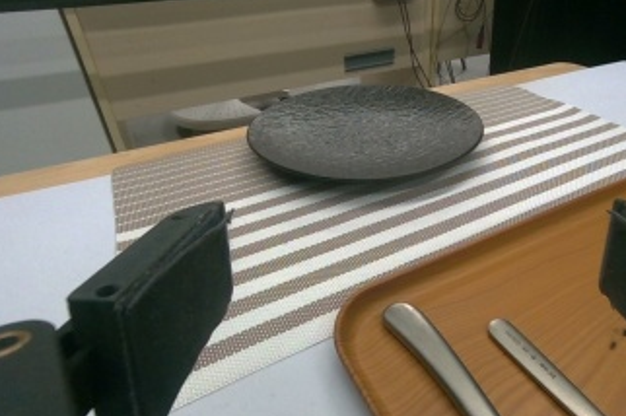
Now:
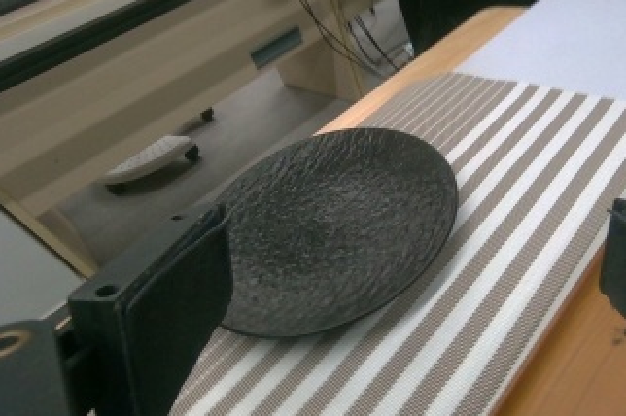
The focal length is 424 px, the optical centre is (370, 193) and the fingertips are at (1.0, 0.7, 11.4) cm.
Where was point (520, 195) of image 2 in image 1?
[529, 165]
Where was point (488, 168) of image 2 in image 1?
[512, 144]
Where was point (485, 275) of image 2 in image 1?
[477, 199]
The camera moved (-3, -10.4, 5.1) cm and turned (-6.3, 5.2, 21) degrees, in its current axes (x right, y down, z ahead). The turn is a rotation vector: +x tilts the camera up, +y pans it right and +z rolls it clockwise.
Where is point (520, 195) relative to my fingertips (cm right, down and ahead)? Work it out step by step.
In image 1: (529, 165)
Lens distortion: small
Corrected for the turn = (529, 165) rotated by (6.3, -5.2, -21) degrees = (461, 72)
Disparity in y = 72 - 195 = -123 px
Pixels from centre = 72 - 193 = -121 px
Depth = (focal length * move down - pixels from centre * move ahead) / disparity = (424 * (-10.4) - (-121) * 5.1) / (-123) = (-4409.6 - (-617.1)) / (-123) = -3792.5 / (-123) = 30.8 cm
Right of the camera = (x - centre x) * depth / focal length = (520 - 370) * 30.8 / 424 = 10.9 cm
Down from the camera = (y - centre y) * depth / focal length = (195 - 193) * 30.8 / 424 = 0.1 cm
From the fingertips = (right, down, depth) - fingertips = (10.9, 0.1, 30.8) - (1.0, 0.7, 11.4) = (9.9, -0.6, 19.4) cm
Between the fingers? no
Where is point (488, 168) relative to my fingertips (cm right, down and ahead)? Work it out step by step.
In image 1: (512, 144)
Lens distortion: small
Corrected for the turn = (512, 144) rotated by (6.3, -5.2, -21) degrees = (439, 57)
Disparity in y = 57 - 168 = -111 px
Pixels from centre = 57 - 193 = -136 px
Depth = (focal length * move down - pixels from centre * move ahead) / disparity = (424 * (-10.4) - (-136) * 5.1) / (-111) = (-4409.6 - (-693.6)) / (-111) = -3716 / (-111) = 33.5 cm
Right of the camera = (x - centre x) * depth / focal length = (488 - 370) * 33.5 / 424 = 9.3 cm
Down from the camera = (y - centre y) * depth / focal length = (168 - 193) * 33.5 / 424 = -2.0 cm
From the fingertips = (right, down, depth) - fingertips = (9.3, -2.0, 33.5) - (1.0, 0.7, 11.4) = (8.3, -2.7, 22.1) cm
Between the fingers? no
